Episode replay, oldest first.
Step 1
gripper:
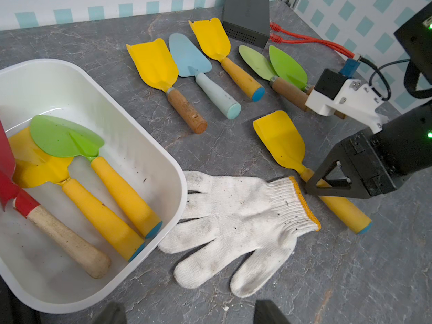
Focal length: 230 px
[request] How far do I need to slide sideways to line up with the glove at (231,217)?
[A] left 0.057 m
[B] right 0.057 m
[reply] [B] right 0.057 m
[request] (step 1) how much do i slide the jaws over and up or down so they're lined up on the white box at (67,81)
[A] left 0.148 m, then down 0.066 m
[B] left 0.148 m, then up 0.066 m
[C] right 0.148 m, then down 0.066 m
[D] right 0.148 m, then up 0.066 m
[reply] [B] left 0.148 m, then up 0.066 m
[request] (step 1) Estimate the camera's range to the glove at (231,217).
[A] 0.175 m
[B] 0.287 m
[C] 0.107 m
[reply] [B] 0.287 m
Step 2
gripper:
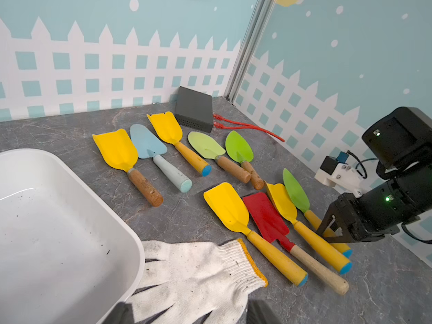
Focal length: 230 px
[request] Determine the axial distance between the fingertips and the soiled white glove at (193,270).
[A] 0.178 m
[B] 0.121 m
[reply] [A] 0.178 m
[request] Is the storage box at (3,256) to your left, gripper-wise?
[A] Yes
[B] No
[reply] [A] Yes
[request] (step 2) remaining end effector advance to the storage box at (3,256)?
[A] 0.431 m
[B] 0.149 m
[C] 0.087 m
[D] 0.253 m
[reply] [B] 0.149 m
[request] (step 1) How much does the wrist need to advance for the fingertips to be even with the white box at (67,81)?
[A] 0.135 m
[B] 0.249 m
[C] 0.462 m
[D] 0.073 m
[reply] [B] 0.249 m
